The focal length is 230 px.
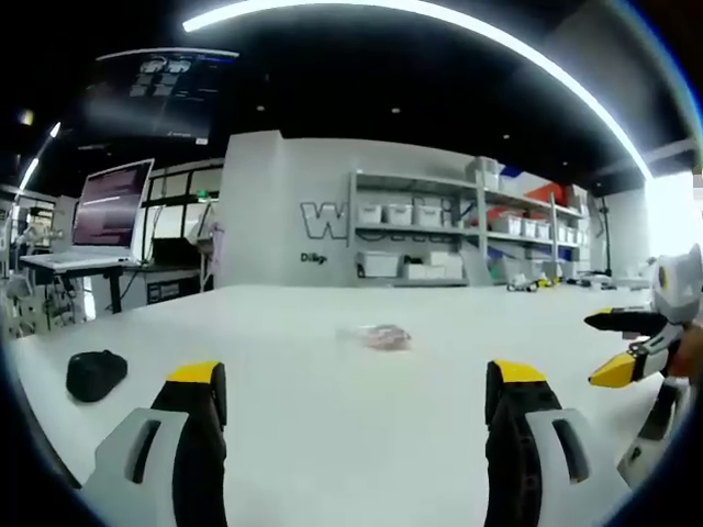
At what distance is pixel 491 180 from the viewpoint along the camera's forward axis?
271.1cm

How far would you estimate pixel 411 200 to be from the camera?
10.735 feet

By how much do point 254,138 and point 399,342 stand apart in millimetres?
3433

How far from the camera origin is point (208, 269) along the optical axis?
253.7 centimetres

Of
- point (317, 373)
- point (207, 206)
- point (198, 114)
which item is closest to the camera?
point (317, 373)

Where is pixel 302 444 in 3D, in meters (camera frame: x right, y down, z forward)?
(-0.041, 0.139, 0.137)

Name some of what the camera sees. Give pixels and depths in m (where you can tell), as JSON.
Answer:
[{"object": "monitor", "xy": [110, 203]}, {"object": "white table", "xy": [330, 417], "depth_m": 0.178}, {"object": "small clear resealable bag", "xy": [376, 336]}]

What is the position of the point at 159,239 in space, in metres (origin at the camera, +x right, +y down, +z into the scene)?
(-3.276, -0.413, 2.852)

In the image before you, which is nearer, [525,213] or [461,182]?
[461,182]

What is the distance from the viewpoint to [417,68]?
1.91 m

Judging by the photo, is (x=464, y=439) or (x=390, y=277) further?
(x=390, y=277)

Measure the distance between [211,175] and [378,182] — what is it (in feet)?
9.64

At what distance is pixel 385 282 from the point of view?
268.7 cm

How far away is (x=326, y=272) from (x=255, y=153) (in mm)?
1974

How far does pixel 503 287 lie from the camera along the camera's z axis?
1285 millimetres

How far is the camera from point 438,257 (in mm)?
2729

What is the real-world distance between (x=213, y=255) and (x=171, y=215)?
189.0 centimetres

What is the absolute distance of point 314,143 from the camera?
3.14 meters
